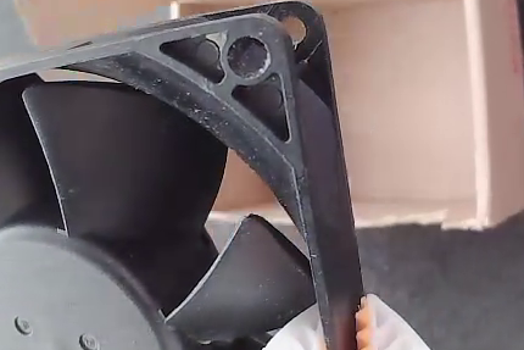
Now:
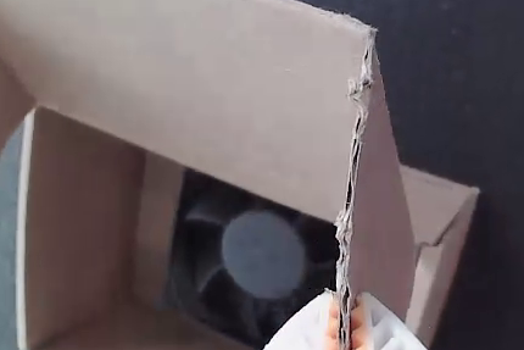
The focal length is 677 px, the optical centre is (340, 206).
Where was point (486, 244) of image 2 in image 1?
out of view
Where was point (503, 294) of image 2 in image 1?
out of view
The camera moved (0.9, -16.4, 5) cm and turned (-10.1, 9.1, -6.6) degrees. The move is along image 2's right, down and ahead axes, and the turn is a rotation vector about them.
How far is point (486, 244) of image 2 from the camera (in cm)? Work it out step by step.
Match in image 1: out of view, so can't triangulate
Estimated depth ≈ 29.1 cm
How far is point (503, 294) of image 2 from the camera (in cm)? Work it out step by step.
Match in image 1: out of view, so can't triangulate
Estimated depth ≈ 29.2 cm
